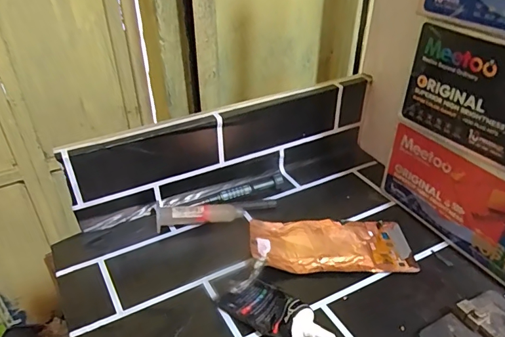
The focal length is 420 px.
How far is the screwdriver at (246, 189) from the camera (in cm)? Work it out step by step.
Edge pixels: (195, 203), (280, 174)
True size across the line of sight ≈ 9.7 cm
Size in the image = sqrt((280 - 195)^2 + (203 - 174)^2) = 90 px
Depth = focal length * true size / size in the image = 420 * 9.7 / 90 = 45.3 cm
